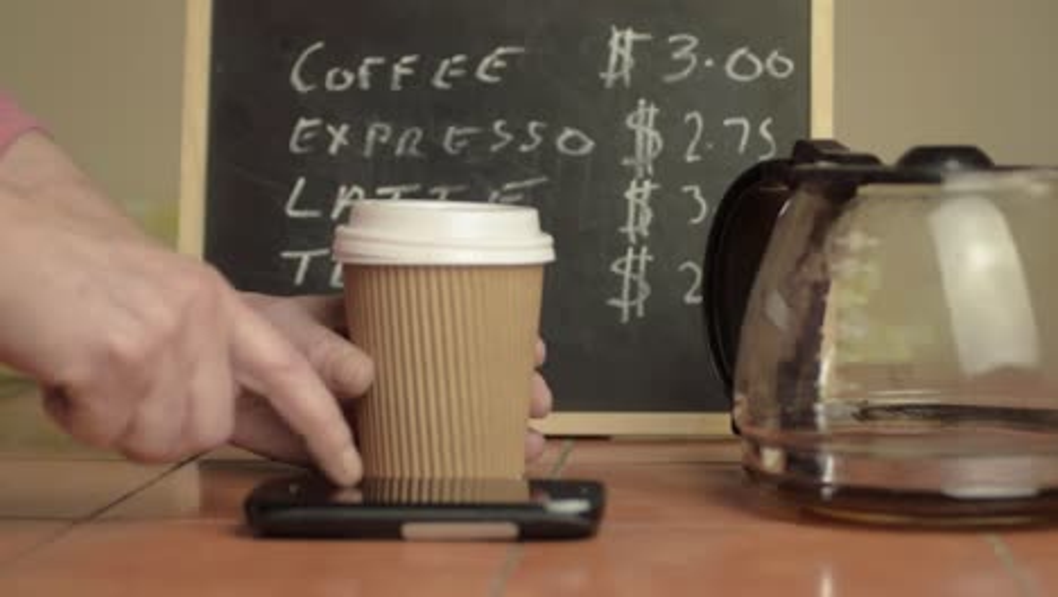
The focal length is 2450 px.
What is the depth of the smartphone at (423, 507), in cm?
93.1
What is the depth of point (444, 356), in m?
1.01
